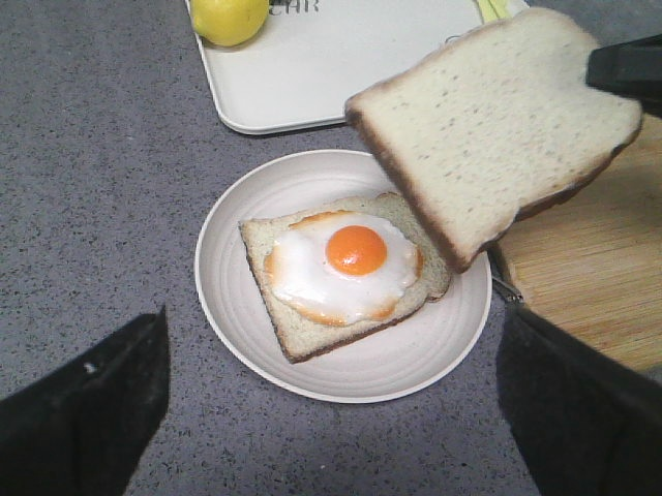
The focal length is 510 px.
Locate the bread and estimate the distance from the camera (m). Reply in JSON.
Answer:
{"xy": [497, 124], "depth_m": 0.266}

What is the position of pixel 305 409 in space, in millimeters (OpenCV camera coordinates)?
(-16, 110, 304)

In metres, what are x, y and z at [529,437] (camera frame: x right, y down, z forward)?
(0.035, 0.038, 0.091)

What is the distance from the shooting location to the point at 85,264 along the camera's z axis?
1.140 ft

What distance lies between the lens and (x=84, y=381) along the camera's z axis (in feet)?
0.246

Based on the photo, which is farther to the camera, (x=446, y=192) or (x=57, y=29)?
(x=57, y=29)

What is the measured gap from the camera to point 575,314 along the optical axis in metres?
0.344

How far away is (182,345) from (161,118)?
8.38 inches

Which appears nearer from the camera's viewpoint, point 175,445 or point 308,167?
point 175,445

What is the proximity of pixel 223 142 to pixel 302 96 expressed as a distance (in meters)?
0.092

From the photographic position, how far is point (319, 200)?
390 millimetres

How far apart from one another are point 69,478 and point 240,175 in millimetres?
348

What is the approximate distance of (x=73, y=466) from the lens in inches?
2.86

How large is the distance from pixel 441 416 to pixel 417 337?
0.166 ft

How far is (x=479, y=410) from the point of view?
312 mm

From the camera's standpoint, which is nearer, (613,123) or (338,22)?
(613,123)

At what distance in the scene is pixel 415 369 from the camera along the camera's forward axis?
315mm

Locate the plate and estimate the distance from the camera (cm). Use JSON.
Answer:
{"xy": [414, 362], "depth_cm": 32.0}

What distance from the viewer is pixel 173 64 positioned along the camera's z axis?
485mm
